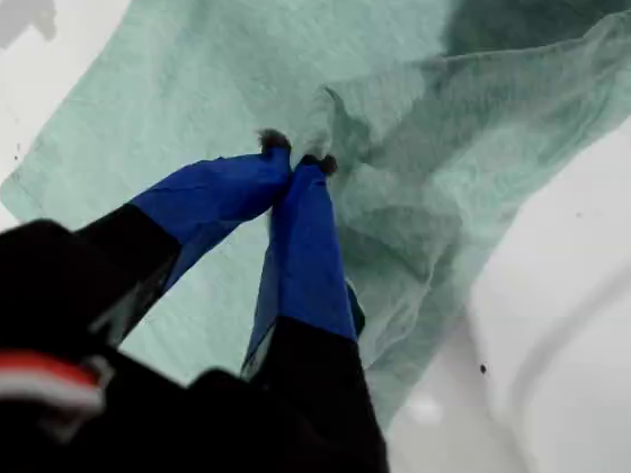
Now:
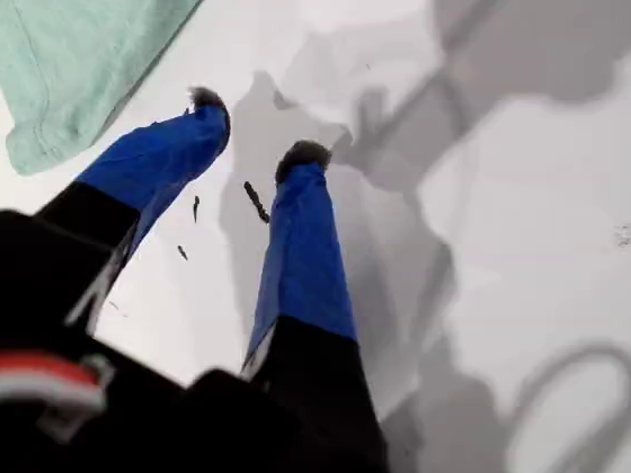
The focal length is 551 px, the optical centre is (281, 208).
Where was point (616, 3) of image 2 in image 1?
out of view
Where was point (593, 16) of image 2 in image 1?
out of view
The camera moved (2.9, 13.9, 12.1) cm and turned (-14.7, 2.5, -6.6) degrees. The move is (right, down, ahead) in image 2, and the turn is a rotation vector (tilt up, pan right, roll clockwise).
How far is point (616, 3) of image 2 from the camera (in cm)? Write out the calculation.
Same point in image 1: out of view, so can't triangulate
Depth ≈ 11.6 cm
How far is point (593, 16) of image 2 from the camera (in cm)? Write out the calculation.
Same point in image 1: out of view, so can't triangulate
Depth ≈ 11.8 cm
